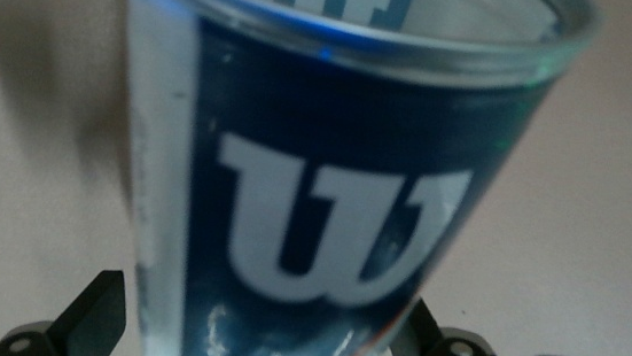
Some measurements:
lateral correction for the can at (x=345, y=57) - right 2.4cm
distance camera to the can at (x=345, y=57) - 9.8cm
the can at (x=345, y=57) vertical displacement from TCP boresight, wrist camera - up 8.4cm
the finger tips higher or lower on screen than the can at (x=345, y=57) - lower
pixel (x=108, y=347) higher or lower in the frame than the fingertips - lower
